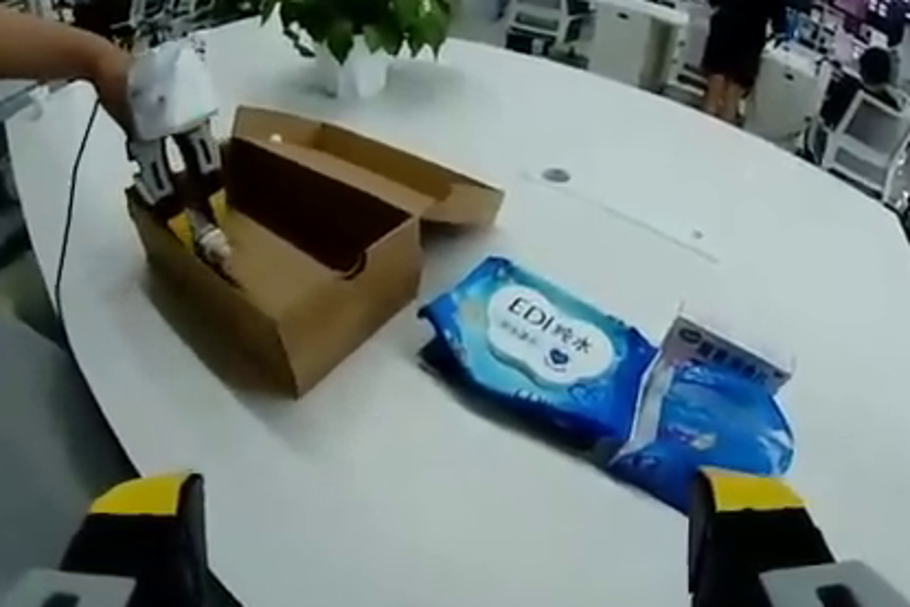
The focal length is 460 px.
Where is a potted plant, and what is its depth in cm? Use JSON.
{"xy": [358, 5], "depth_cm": 67.8}
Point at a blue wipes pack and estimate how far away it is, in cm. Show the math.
Location: (518, 340)
Opposite edges: (439, 298), (636, 404)
Apparent size = sqrt((636 - 439)**2 + (404 - 298)**2) = 224 px
Actual size ~ 17.4 cm
Depth = focal length * actual size / apparent size = 460 * 17.4 / 224 = 35.7 cm
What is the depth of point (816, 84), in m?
1.976
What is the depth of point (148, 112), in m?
0.292
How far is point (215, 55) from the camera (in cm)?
115.9
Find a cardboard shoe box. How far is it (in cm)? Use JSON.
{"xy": [327, 213], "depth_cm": 44.7}
